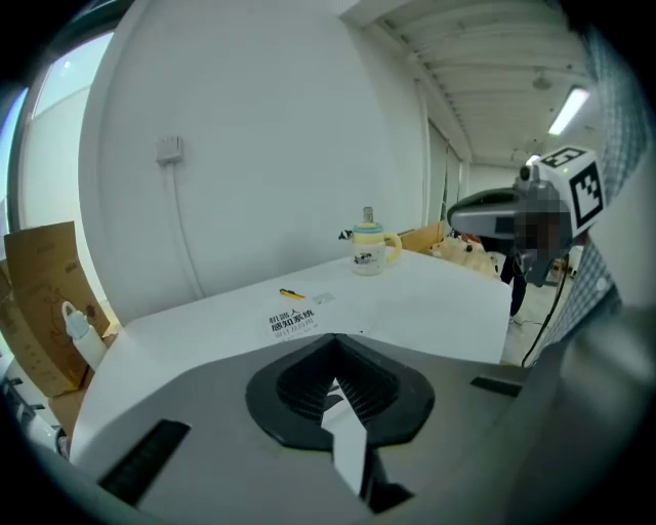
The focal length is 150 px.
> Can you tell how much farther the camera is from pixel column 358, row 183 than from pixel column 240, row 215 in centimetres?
That's about 31 cm.
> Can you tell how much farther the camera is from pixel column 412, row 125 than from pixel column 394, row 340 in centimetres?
That's about 77 cm.
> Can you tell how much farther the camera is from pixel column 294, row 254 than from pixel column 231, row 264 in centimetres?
That's about 16 cm.
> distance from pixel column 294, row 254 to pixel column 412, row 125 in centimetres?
Close to 155 cm.
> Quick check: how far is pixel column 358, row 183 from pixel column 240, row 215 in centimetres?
Close to 64 cm.
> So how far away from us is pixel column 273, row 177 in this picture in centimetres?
54 cm.
